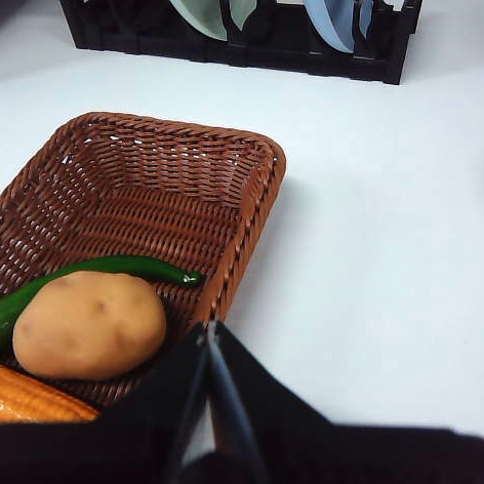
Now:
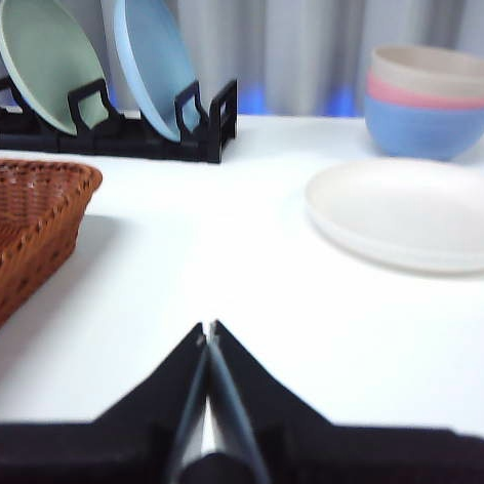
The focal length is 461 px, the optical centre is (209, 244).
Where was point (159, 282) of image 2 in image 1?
[345, 282]
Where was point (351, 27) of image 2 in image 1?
out of view
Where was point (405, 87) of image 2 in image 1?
out of view
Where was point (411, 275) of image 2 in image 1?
out of view
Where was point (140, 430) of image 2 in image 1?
on the gripper
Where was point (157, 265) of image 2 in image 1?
[340, 256]
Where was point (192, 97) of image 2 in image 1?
out of view
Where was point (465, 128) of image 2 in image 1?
out of view
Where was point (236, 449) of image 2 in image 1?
on the gripper
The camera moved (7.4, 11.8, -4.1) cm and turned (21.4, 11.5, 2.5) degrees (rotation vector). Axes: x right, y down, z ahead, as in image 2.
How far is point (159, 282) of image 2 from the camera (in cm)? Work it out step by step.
Match in image 1: (345, 282)
Lens distortion: small
With the camera's turn undone = (345, 282) rotated by (-21.4, -11.5, -2.5) degrees = (262, 460)
Parallax in y = 460 - 282 = 178 px
Pixels from centre = 460 - 244 = 216 px
Depth = (focal length * move down - pixels from centre * move ahead) / parallax = (461 * 11.8 - 216 * (-4.1)) / 178 = (5439.8 - (-885.6)) / 178 = 6325.4 / 178 = 35.5 cm
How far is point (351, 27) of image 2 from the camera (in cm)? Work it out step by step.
Match in image 1: out of view, so can't triangulate
Depth by eye ≈ 71.4 cm
